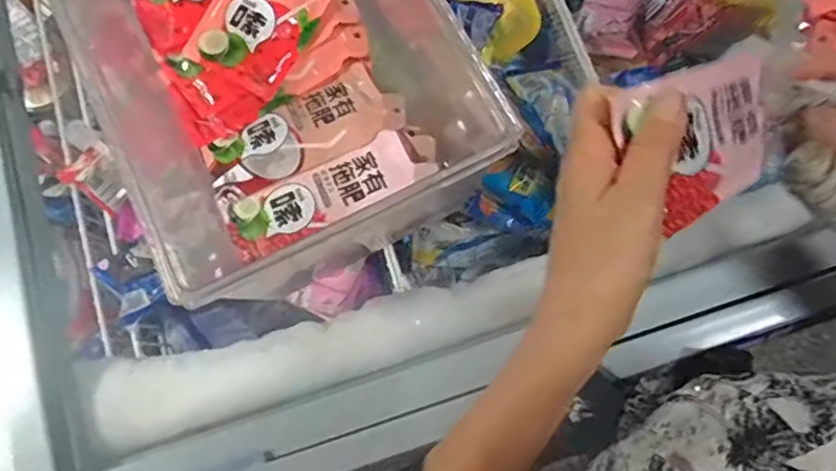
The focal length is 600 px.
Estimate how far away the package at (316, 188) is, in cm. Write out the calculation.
Endpoints: (231, 235), (434, 140)
Actual span: about 16.2 cm
Apparent span = sqrt((434 - 231)^2 + (235 - 140)^2) = 224 px
Distance = focal length * actual span / apparent span = 600 * 16.2 / 224 = 43.4 cm
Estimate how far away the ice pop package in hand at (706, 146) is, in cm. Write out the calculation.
Endpoints: (610, 110), (769, 45)
Actual span: about 9.0 cm
Apparent span = sqrt((769 - 610)^2 + (110 - 45)^2) = 172 px
Distance = focal length * actual span / apparent span = 600 * 9.0 / 172 = 31.4 cm
